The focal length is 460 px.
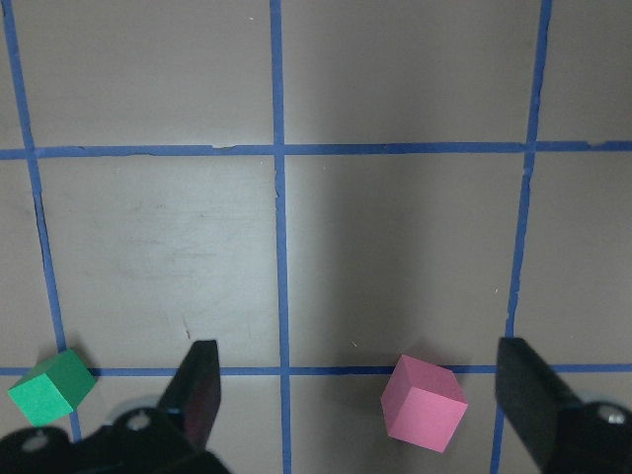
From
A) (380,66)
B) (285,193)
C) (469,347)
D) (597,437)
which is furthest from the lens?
(469,347)

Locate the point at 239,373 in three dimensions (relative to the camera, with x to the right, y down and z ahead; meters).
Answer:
(-0.091, 0.148, 0.495)

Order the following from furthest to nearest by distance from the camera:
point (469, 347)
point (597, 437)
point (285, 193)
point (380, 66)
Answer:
point (469, 347), point (285, 193), point (380, 66), point (597, 437)

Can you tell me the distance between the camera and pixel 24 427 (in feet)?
1.676

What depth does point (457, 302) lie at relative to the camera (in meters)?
0.474

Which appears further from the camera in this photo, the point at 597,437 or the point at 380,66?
the point at 380,66

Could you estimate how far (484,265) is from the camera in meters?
0.464

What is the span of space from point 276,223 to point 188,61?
16.8 centimetres

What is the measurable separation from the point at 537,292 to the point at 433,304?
10.7cm

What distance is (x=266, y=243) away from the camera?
457mm

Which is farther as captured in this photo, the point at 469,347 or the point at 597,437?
the point at 469,347

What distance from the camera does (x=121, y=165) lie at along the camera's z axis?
43.7 centimetres

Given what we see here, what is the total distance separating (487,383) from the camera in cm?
49.8

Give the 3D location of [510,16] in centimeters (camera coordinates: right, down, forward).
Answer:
(16.4, -19.3, 40.5)

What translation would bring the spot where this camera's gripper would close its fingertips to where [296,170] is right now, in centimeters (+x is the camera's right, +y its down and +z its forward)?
(-3.7, -10.1, 28.0)

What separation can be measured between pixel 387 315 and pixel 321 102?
8.77 inches

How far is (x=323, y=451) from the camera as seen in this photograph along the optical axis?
0.519m

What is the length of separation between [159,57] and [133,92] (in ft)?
0.129

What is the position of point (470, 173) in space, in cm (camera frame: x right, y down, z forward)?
(14.0, -5.9, 44.1)

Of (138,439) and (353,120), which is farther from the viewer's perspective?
(353,120)

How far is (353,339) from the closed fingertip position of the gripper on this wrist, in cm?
33.3

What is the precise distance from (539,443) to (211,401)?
0.291ft

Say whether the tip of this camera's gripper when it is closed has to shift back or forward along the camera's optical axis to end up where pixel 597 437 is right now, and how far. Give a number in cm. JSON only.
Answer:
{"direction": "back", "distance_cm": 6.8}

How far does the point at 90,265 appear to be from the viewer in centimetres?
46.3

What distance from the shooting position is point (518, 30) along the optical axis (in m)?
0.408

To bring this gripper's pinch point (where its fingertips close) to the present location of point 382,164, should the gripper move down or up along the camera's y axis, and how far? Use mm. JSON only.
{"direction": "up", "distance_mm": 106}

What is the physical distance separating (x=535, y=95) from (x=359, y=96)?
0.529ft
